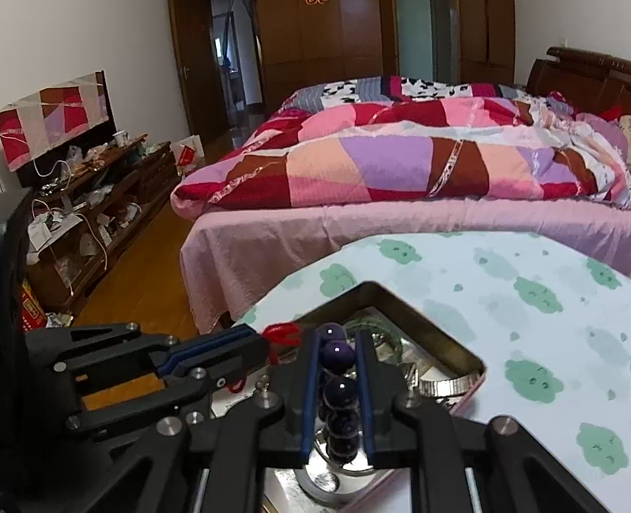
the cluttered low cabinet at column 96, row 202 vs the surface at column 268, row 32 nearer	The cluttered low cabinet at column 96, row 202
which nearer the open metal tin at column 476, row 365 or the cloud-print cloth at column 548, row 300	The open metal tin
the surface at column 315, row 477 depth from viewpoint	19.4 cm
distance from camera to the surface at column 273, row 9	235.9 cm
distance from camera to the surface at column 182, row 20	244.3 cm
